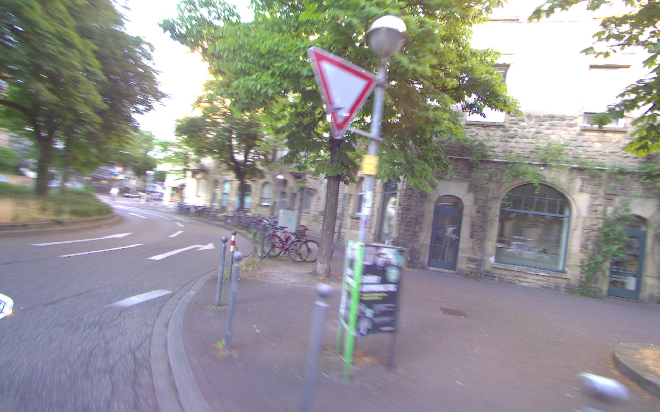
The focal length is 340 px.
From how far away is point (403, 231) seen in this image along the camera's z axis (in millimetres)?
12620

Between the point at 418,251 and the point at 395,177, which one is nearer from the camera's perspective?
the point at 395,177

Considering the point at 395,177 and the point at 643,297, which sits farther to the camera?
the point at 643,297

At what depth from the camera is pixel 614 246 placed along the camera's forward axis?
1016 cm

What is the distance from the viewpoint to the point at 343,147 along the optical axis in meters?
7.48

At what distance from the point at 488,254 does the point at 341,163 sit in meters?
7.05

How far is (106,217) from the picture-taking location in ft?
50.9

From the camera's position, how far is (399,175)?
6075 millimetres

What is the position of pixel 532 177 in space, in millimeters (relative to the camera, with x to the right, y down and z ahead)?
(6491, -1173, 10920)

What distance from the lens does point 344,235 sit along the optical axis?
19.2 m

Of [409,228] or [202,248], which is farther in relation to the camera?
[409,228]

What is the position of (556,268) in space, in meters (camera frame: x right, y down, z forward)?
(8.95, 2.04, 13.50)

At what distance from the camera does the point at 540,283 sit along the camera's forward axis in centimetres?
1136

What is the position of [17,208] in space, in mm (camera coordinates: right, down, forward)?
(-9284, -184, 10022)

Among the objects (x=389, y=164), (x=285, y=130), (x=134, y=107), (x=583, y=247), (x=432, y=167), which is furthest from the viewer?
(x=134, y=107)

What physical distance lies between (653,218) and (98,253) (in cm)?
1567

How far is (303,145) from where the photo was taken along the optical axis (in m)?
7.45

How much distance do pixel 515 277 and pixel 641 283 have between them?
12.2 ft

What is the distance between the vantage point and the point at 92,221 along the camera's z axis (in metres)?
13.5

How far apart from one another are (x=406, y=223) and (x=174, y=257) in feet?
25.8

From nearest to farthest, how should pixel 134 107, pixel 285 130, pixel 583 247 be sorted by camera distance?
1. pixel 285 130
2. pixel 583 247
3. pixel 134 107

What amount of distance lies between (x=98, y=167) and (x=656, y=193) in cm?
2479

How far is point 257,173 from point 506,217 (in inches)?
697
